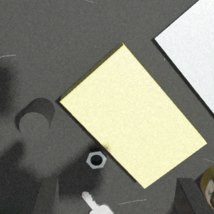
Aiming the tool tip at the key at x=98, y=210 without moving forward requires 4 mm to the left and 105 mm down.
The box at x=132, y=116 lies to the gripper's right.
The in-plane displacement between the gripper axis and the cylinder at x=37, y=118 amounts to 51 mm to the left and 2 mm up.
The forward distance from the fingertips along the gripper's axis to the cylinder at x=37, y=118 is 93 mm.
